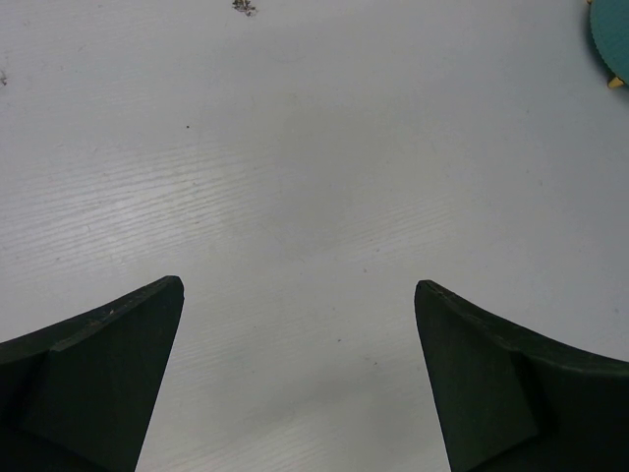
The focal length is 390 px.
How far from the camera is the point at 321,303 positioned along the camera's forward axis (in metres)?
0.302

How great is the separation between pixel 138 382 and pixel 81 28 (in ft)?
1.021

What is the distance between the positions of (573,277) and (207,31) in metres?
0.379

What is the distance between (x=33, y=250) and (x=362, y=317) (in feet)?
0.821

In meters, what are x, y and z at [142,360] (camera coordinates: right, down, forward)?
(-0.051, 0.036, 0.116)

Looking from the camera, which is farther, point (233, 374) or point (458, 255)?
point (458, 255)

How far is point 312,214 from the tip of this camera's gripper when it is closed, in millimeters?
165

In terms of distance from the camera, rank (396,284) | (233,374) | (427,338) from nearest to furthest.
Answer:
(427,338), (233,374), (396,284)

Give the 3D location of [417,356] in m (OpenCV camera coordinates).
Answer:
(0.086, 0.092, 0.308)

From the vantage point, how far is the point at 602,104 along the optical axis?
0.363m

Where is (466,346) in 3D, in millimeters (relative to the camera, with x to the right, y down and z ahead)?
(40, 27, 99)

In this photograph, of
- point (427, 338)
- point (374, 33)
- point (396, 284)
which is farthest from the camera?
point (374, 33)

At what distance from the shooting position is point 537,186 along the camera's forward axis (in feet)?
1.123

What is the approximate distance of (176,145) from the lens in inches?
11.83

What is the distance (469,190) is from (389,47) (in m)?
0.144

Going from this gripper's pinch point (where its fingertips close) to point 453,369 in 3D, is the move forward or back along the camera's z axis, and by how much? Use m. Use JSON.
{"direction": "back", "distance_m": 0.041}

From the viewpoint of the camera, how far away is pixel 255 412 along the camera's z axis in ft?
0.938

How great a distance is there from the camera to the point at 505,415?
79 millimetres

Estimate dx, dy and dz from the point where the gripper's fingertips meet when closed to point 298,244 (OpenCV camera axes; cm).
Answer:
(-0.4, -1.5, 15.6)

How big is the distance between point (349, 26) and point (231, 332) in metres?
0.278

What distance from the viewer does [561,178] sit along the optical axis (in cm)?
34.7

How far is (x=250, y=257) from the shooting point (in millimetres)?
299

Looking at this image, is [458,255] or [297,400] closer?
[297,400]

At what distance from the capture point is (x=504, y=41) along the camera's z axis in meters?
0.356

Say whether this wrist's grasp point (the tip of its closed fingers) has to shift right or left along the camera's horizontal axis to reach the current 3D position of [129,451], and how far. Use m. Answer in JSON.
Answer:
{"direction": "left", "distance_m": 0.046}

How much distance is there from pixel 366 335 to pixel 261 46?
0.253 m
